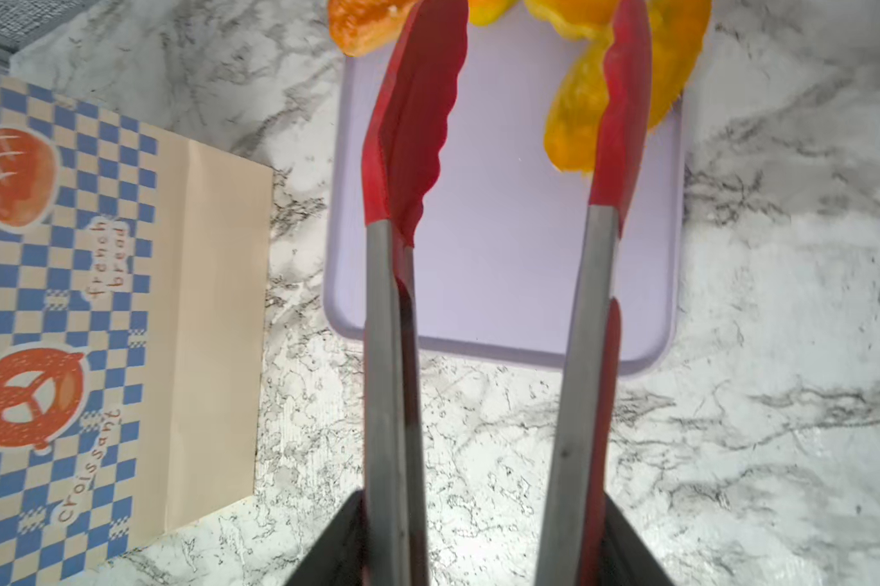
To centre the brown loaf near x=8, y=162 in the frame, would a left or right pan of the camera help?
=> left
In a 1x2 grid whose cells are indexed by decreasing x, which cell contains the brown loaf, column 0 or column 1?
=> column 1
